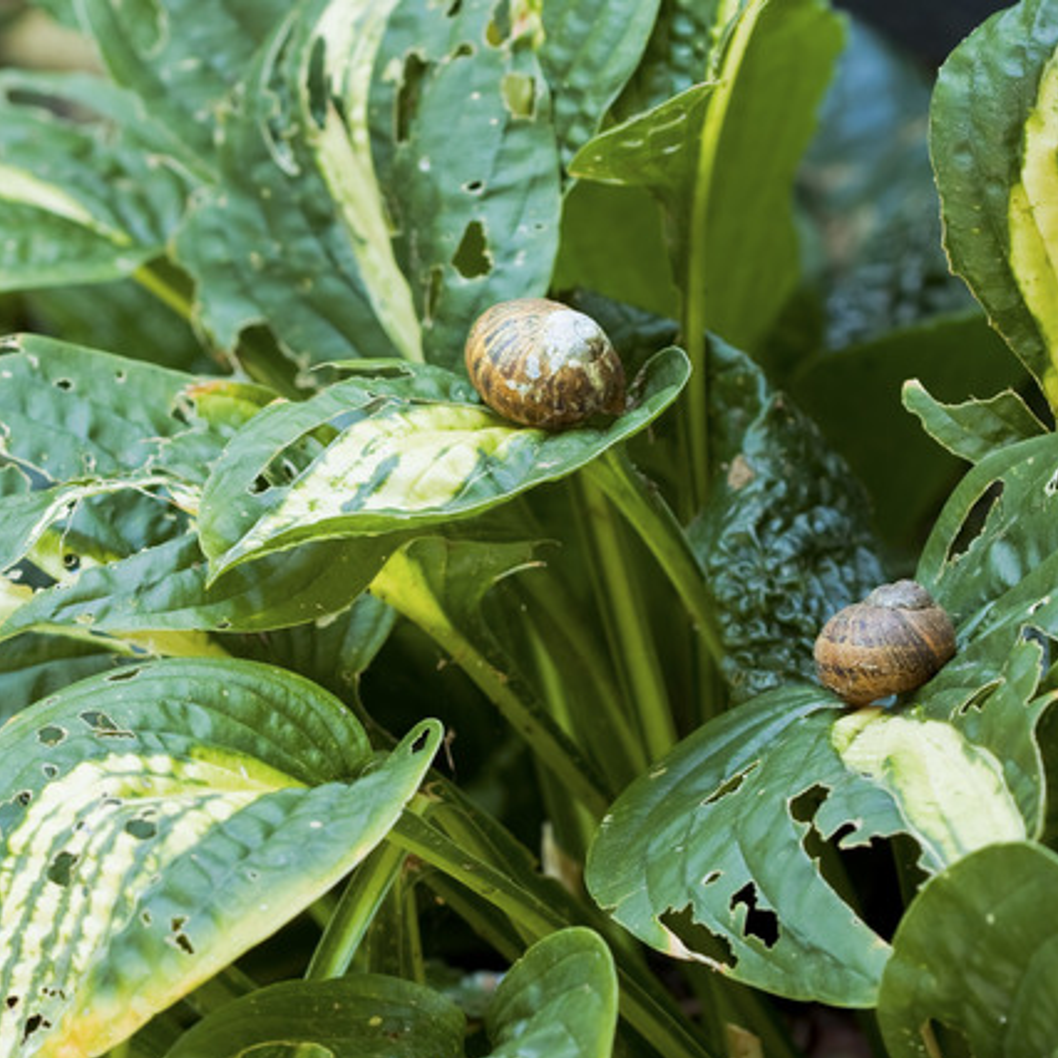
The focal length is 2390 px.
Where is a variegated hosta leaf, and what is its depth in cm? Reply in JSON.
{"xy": [391, 463], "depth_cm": 45.4}
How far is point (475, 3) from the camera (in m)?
0.548
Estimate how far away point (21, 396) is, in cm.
52.2
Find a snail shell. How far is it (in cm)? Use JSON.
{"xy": [545, 363], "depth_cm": 47.1}
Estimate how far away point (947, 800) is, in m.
0.410
